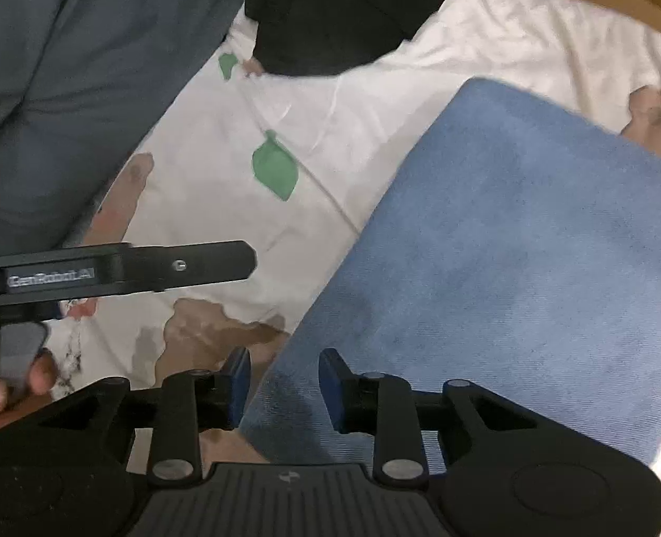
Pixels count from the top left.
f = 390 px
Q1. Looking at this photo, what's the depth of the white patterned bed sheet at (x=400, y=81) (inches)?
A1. 11.5

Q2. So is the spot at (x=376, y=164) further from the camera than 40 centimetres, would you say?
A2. No.

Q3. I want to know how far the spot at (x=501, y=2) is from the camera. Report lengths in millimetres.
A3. 289

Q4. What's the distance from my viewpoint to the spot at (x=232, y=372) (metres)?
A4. 0.102

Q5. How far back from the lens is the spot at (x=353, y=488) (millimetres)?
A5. 54

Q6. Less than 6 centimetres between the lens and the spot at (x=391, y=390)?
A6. No.

